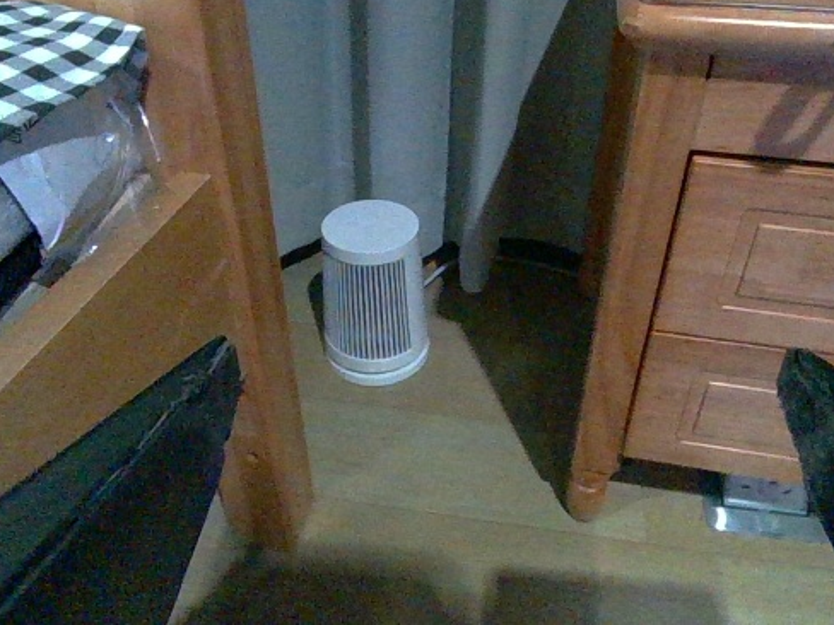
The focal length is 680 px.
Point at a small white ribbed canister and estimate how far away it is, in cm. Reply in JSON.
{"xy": [375, 291], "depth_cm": 78.2}
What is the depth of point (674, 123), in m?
0.417
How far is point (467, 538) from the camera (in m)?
0.651
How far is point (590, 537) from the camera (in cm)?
65.1
